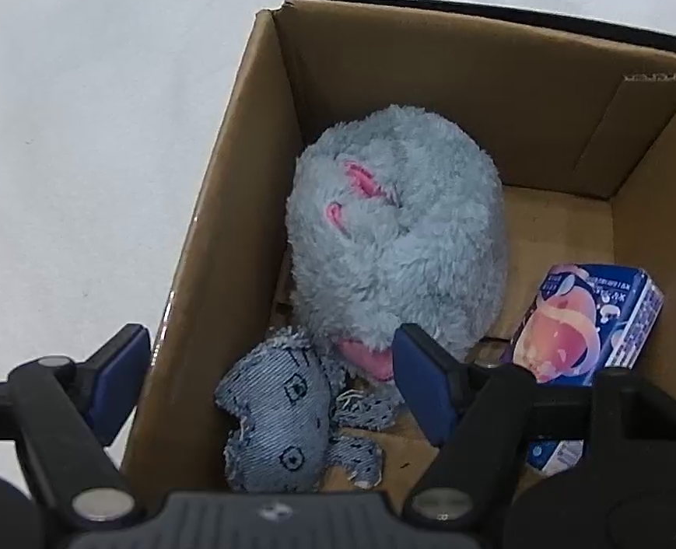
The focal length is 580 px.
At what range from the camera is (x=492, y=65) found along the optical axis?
0.181 m

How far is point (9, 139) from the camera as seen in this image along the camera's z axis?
1.028 feet

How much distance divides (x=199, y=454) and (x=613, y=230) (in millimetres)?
188

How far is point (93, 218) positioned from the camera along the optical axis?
28.1 cm

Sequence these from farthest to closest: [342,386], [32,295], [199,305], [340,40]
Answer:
[32,295] > [342,386] > [340,40] > [199,305]

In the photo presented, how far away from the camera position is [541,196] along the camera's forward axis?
0.796 ft

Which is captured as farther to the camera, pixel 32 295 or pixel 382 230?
pixel 32 295

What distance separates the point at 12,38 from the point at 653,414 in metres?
0.444

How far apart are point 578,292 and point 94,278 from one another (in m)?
0.217

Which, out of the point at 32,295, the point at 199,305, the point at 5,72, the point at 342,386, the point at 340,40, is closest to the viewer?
the point at 199,305

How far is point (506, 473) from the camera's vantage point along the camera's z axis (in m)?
0.073

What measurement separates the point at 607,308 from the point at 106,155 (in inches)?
10.16

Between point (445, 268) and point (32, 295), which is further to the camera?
point (32, 295)

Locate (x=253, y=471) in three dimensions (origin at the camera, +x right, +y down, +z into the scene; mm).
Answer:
(-26, 65, 181)

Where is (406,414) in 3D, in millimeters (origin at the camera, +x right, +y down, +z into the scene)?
(27, 54, 215)

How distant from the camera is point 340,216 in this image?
181mm

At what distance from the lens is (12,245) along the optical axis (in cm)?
28.2

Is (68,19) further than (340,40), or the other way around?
(68,19)

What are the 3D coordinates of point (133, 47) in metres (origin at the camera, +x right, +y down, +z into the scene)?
(-0.127, -0.140, 0.325)

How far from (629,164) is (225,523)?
0.691 feet

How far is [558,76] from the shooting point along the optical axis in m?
0.179

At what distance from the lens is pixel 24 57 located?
13.48 inches

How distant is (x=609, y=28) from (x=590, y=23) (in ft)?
0.035
